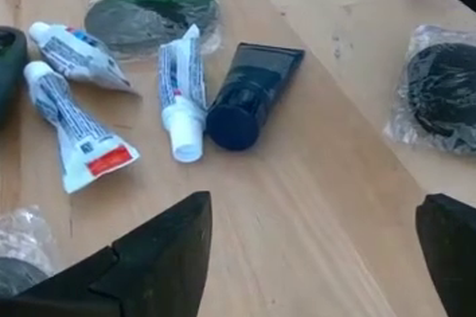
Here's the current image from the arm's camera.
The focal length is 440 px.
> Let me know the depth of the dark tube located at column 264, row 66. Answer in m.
approx. 0.266 metres
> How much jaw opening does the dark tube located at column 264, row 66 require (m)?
approx. 0.030 metres
